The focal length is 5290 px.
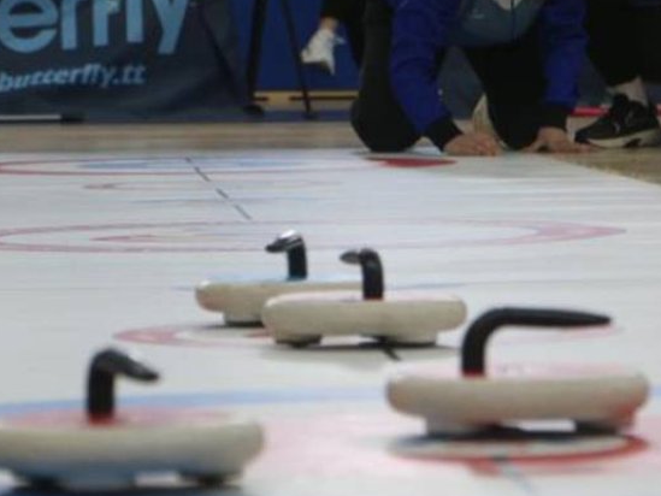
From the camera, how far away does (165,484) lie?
3735mm

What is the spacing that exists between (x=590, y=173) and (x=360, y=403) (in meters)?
7.64

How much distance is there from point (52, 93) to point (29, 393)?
15963 millimetres

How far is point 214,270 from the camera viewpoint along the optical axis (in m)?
7.39

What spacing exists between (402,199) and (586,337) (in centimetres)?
482

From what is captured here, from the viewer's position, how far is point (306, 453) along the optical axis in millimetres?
4077

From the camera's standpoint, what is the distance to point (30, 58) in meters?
20.7

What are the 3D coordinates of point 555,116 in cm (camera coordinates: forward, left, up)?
(1412, -60, 35)

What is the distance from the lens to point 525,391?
3937 mm

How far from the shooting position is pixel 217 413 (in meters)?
3.78

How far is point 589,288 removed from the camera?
688 centimetres

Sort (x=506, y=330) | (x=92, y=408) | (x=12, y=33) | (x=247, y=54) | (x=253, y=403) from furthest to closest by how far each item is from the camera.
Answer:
(x=247, y=54) → (x=12, y=33) → (x=506, y=330) → (x=253, y=403) → (x=92, y=408)

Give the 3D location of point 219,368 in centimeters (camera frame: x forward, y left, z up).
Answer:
(515, 11, -12)

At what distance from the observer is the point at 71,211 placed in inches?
401

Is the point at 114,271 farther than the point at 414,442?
Yes

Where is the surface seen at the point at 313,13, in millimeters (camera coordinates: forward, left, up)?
(25472, 81, 1128)

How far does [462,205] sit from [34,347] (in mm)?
4649

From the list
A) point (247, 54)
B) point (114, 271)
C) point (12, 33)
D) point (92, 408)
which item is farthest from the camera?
point (247, 54)

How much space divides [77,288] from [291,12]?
18407 millimetres

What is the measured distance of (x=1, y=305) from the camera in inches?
256

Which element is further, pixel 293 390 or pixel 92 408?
pixel 293 390

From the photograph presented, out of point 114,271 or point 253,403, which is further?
point 114,271

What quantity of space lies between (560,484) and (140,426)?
369mm
